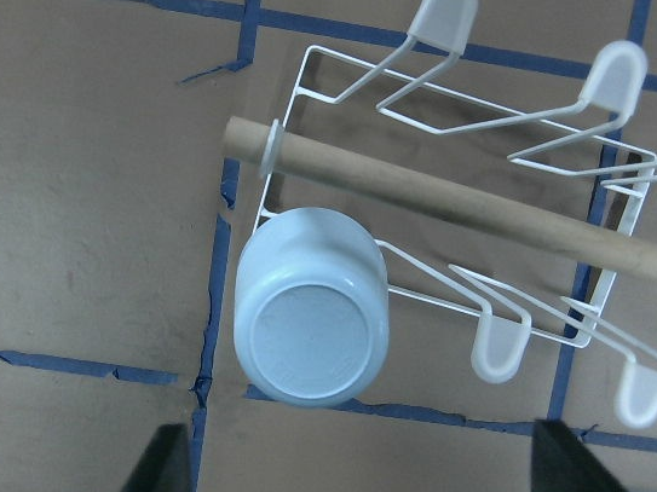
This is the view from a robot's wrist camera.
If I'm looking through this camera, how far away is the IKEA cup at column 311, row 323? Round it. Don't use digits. eight inches
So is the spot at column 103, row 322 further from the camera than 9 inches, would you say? yes
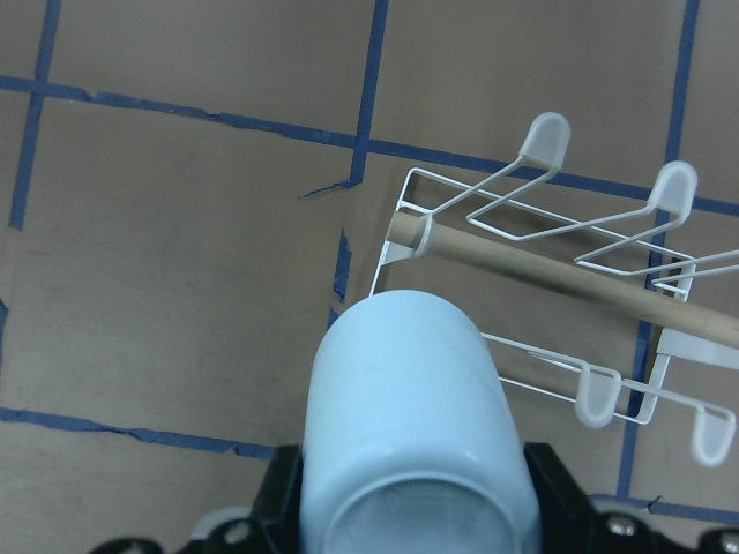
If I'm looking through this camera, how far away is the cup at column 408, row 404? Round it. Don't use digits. five inches
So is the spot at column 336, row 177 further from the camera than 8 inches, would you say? yes
